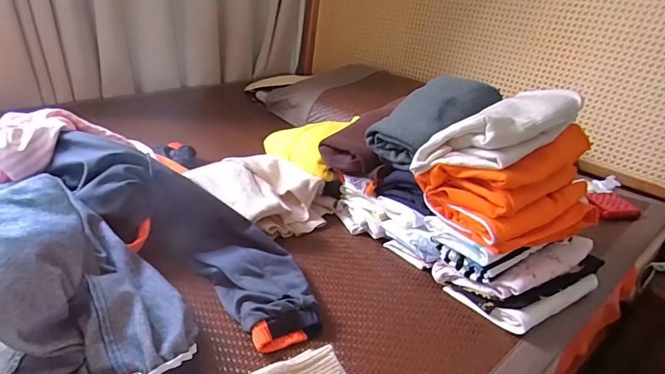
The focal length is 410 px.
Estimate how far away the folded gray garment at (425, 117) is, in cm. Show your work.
Endpoints: (379, 158), (481, 81)
Real size ≈ 21.0 cm
Apparent size = √((481 − 379)² + (158 − 81)²) = 128 px
Distance from the camera = focal length × real size ÷ apparent size = 410 × 21.0 ÷ 128 = 67.3 cm
